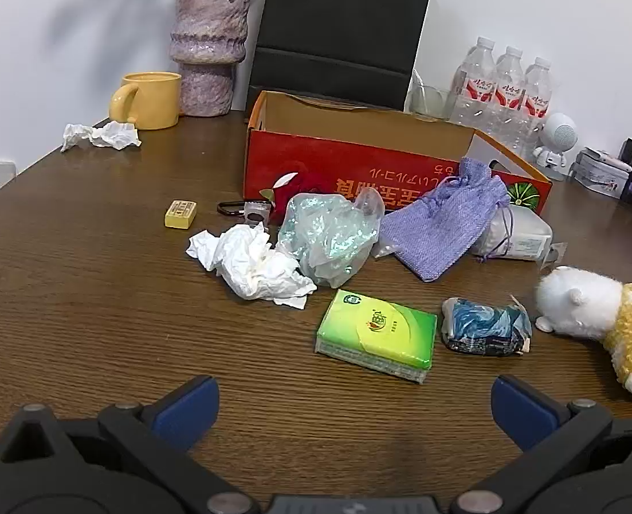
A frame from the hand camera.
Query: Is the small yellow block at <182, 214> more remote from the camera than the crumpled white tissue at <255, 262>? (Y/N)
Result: Y.
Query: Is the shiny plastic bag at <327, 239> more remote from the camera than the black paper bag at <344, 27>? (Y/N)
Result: N.
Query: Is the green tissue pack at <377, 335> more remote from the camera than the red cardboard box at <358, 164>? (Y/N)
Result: N.
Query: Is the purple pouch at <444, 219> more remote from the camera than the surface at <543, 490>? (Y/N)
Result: Y.
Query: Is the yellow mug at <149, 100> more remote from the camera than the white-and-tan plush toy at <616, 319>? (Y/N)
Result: Y.
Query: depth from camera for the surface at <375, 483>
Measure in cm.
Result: 18
